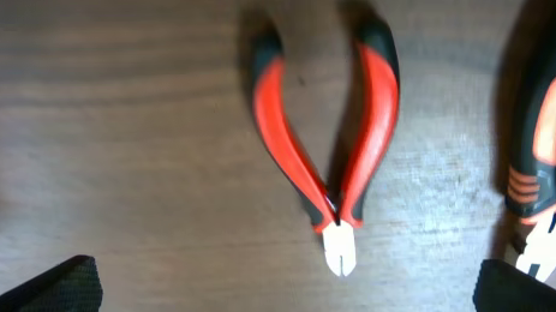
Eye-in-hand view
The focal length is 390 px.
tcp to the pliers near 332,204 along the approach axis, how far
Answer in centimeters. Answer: 6.0 centimetres
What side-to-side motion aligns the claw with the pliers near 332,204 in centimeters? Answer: right 1.8 centimetres
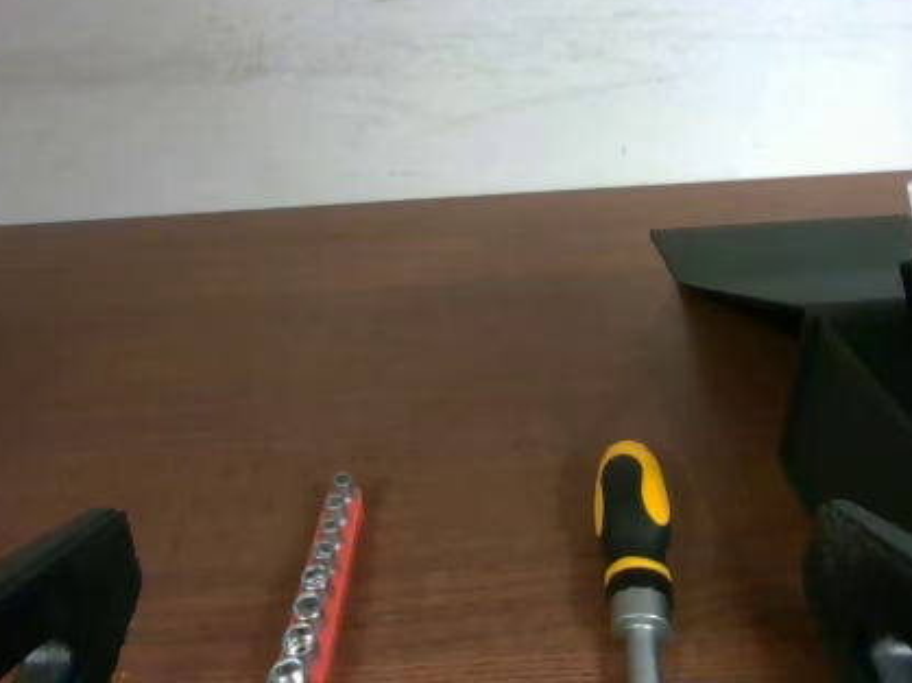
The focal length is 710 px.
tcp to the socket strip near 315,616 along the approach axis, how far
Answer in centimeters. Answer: 10.5 centimetres
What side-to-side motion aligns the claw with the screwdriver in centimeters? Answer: right 6.4 centimetres
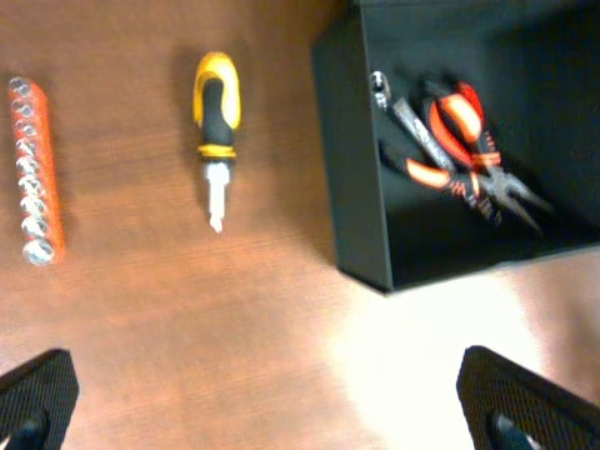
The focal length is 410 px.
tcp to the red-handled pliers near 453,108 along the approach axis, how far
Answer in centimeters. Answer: 25.7 centimetres
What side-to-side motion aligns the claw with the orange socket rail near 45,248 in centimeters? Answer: left 14.9 centimetres
